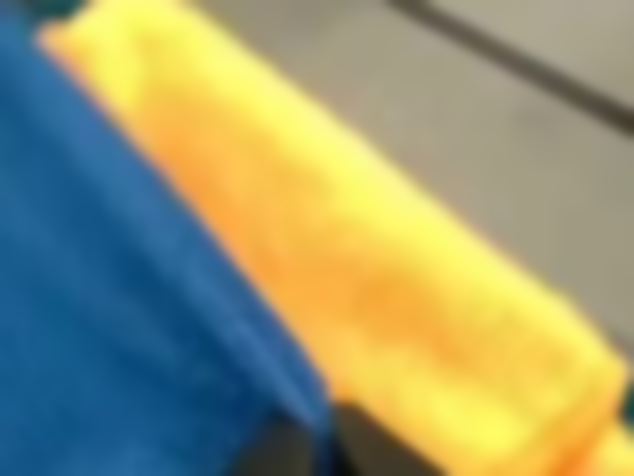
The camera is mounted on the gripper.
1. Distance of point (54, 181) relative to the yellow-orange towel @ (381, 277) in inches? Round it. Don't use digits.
Two inches
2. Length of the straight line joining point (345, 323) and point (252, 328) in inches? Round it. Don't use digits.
One inch
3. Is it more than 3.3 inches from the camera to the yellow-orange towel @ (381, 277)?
Yes
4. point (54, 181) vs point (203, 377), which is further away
Point (54, 181)
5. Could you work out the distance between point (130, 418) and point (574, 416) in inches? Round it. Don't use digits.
Three inches
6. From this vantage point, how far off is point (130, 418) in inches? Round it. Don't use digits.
Five inches
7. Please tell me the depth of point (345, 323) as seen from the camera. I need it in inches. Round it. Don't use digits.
Five inches
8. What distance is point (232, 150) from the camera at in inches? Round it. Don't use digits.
Six inches
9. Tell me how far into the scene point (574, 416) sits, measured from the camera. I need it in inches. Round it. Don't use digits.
Five inches
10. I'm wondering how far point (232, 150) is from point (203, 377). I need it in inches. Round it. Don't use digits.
Two inches
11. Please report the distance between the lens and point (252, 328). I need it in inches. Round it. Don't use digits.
Four inches
